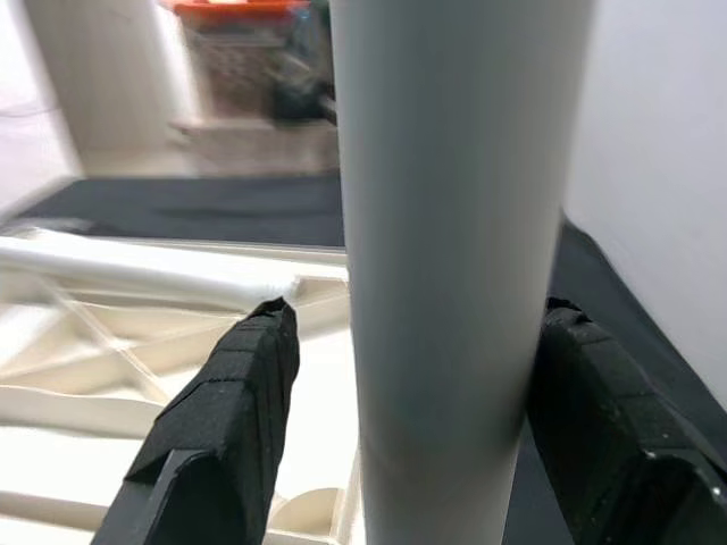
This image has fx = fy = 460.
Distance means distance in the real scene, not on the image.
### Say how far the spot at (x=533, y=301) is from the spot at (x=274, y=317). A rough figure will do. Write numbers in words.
five centimetres

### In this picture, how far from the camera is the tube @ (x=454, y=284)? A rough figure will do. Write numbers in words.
seven centimetres

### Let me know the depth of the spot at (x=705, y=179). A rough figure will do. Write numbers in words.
thirty-nine centimetres

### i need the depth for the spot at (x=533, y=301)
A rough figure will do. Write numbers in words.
seven centimetres

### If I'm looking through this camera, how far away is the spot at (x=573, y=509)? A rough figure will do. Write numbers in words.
seven centimetres

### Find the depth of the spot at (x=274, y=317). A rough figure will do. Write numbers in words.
nine centimetres

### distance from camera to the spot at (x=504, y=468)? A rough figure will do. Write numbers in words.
nine centimetres

